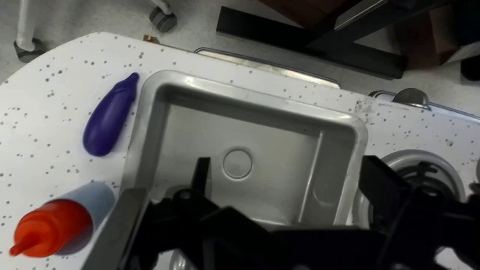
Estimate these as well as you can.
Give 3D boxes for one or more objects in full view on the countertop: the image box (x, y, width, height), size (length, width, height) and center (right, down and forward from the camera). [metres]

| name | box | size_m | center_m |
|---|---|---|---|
| purple toy eggplant | [83, 73, 56, 83] | [0.084, 0.029, 0.023] | [-0.122, -0.022, 0.265] |

